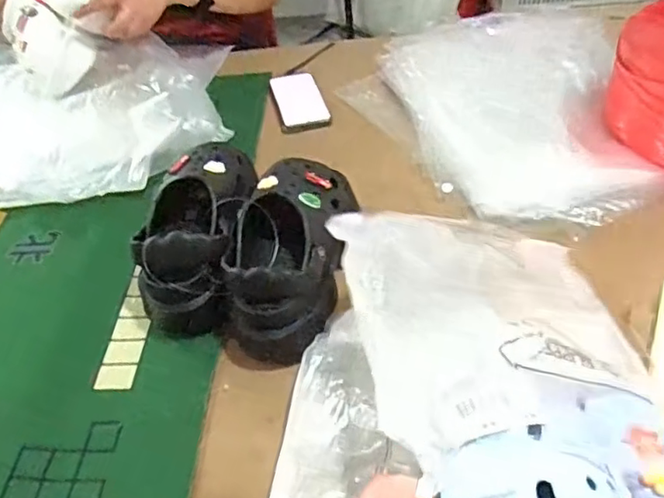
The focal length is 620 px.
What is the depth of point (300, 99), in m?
0.96
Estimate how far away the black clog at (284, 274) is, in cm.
66.7
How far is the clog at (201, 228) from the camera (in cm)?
69.8
